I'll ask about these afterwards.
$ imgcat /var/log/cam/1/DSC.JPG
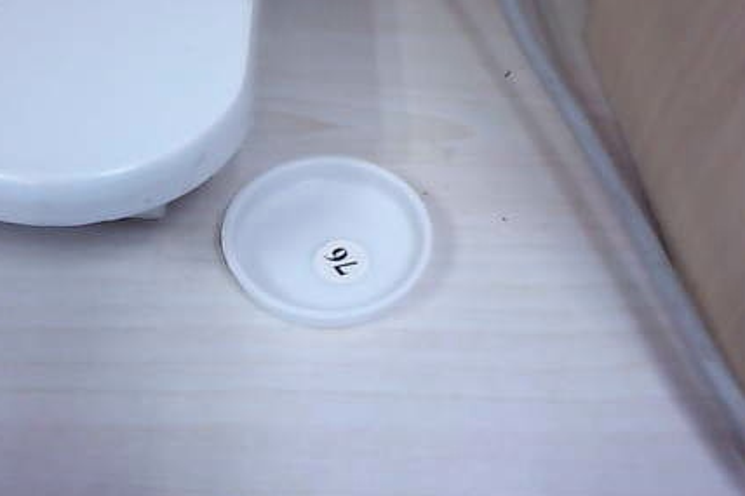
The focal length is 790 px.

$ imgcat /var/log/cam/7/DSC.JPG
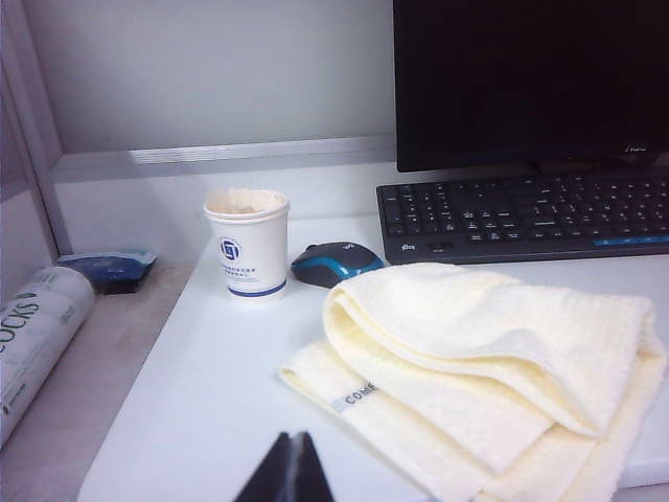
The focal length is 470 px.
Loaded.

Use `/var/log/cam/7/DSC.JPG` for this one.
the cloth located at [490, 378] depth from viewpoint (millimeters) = 287
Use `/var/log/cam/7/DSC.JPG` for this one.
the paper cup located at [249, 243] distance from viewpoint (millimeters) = 397
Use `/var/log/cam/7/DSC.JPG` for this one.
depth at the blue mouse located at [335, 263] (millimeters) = 447
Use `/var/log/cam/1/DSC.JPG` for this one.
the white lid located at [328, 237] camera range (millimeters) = 270
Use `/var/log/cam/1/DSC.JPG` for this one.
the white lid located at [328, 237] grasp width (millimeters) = 72
